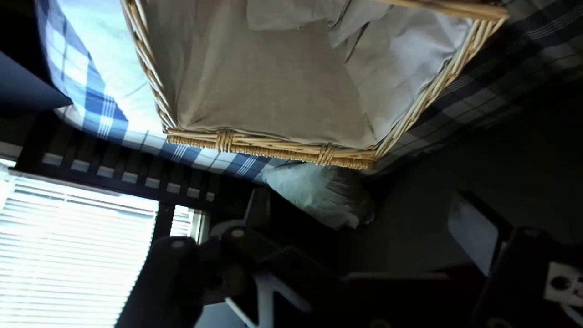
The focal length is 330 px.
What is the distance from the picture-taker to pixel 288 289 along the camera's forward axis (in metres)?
0.09

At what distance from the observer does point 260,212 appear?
133 millimetres

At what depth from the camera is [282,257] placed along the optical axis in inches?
3.76

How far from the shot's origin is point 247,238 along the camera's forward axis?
114 millimetres

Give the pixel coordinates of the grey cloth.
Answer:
(285, 15)

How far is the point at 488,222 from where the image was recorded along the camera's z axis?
0.13m

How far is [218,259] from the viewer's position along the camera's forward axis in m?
0.11

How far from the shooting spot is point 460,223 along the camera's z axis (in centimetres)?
14.9

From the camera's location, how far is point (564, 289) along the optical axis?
114 millimetres
